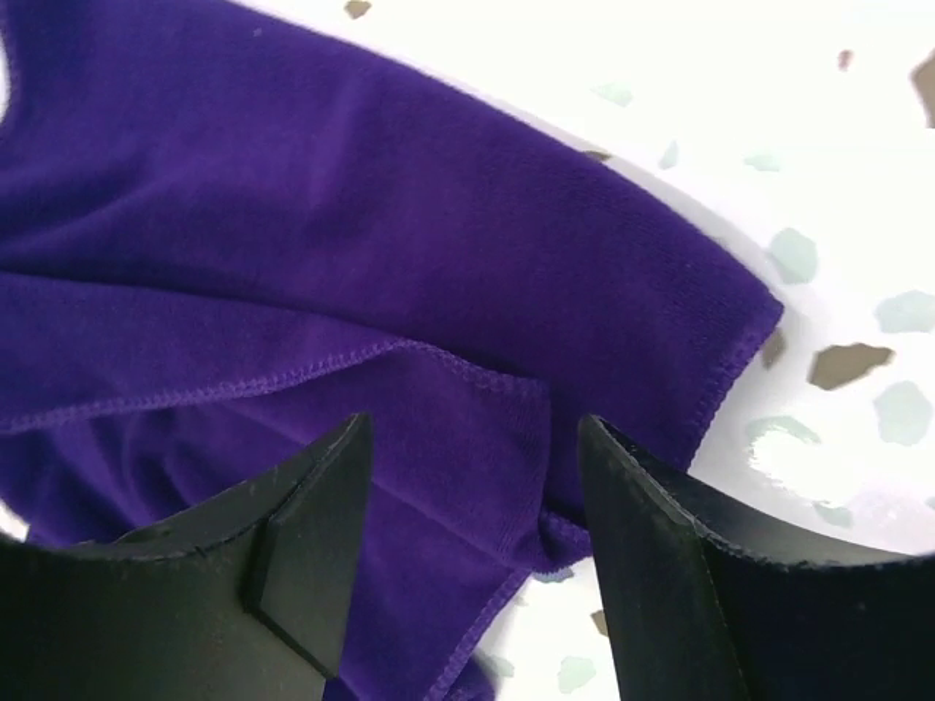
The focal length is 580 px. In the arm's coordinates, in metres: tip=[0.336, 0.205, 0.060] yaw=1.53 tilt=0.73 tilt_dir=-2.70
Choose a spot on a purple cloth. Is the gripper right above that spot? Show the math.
Purple cloth: at (271, 234)
Going straight down, the gripper lands at: (518, 391)
Gap right in the picture ≈ -0.092 m
Gap up in the picture ≈ 0.047 m
Picture right, in the arm's axes = (cos(yaw), sin(yaw)) = (cos(1.53), sin(1.53)) = (0.041, 0.999)
Picture up, in the arm's axes = (-sin(yaw), cos(yaw)) = (-0.999, 0.041)
Move = gap right × picture right + gap up × picture up = -0.092 × (0.041, 0.999) + 0.047 × (-0.999, 0.041) = (-0.051, -0.090) m
Target = tip + move = (0.336, 0.205) + (-0.051, -0.090) = (0.285, 0.115) m
Length of the move = √((-0.051)² + (-0.090)²) = 0.103 m
Lined up (within 0.02 m)? 0.103 ≥ 0.02, so no
